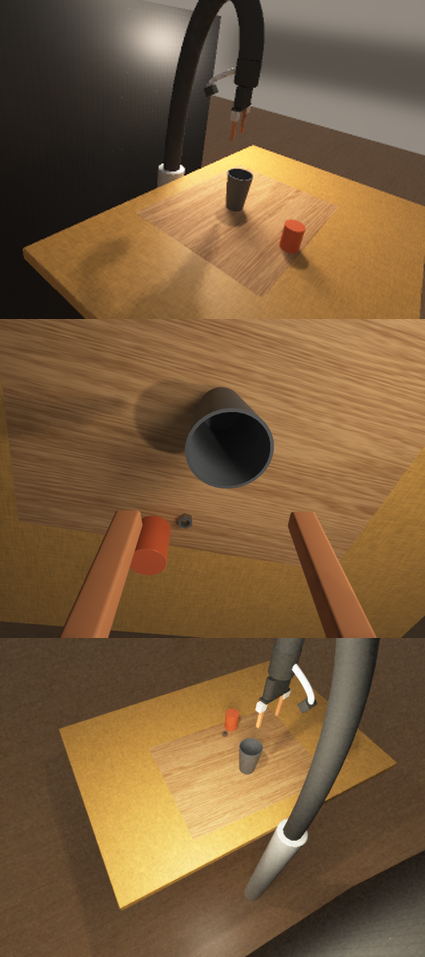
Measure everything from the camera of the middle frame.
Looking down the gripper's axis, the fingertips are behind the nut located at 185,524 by 21.4 centimetres.
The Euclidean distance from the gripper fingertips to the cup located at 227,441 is 19.6 centimetres.
